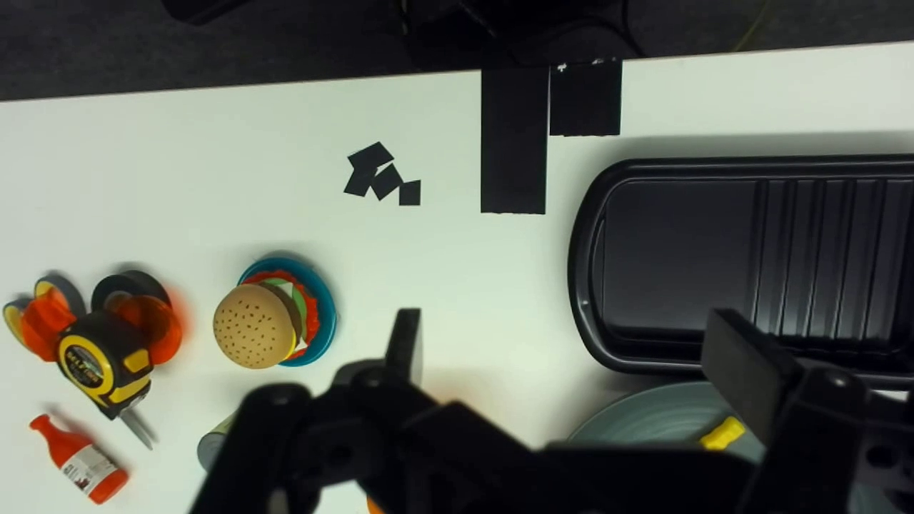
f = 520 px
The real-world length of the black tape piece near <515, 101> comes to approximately eleven centimetres.
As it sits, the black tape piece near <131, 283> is two centimetres tall.
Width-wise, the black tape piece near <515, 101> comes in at five centimetres.
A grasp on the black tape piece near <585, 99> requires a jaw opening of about five centimetres.
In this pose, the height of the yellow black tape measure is seven centimetres.
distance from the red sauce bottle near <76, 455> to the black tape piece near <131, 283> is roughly twenty centimetres
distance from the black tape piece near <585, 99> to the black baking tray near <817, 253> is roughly nineteen centimetres
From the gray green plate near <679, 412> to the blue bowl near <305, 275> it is thirty-two centimetres.
